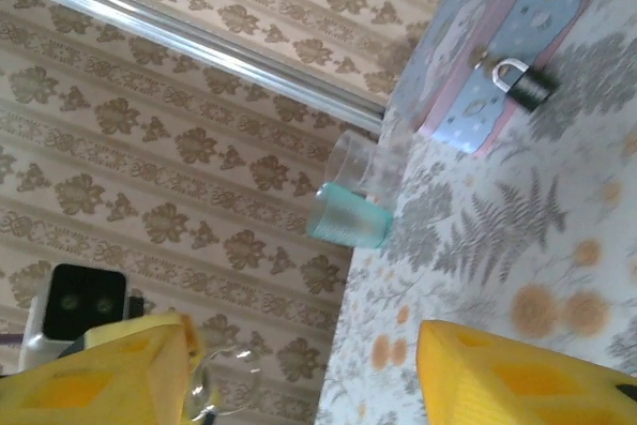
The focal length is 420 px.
Q1. If this photo were converted to a disparity image with closer points shown lighter, which would be darker, the padlock or the teal cup?
[A] the padlock
[B] the teal cup
A1. [B] the teal cup

Q2. A horizontal line sweeps up the photo from the bottom edge. Which of the teal cup or the padlock does it touch first?
[A] the teal cup
[B] the padlock
A2. [A] the teal cup

Q3. Scanning the image like a line of English text, which would you come to first, the teal cup or the padlock?
[A] the padlock
[B] the teal cup
A3. [B] the teal cup

Q4. If the image were flipped vertically, which would be further left, the padlock or the teal cup?
[A] the teal cup
[B] the padlock
A4. [A] the teal cup

Q5. Consider two claims. First: the padlock is farther from the lens than the teal cup. Second: the teal cup is farther from the lens than the padlock. Which one is correct, the second claim or the first claim?
[A] the second claim
[B] the first claim
A5. [A] the second claim

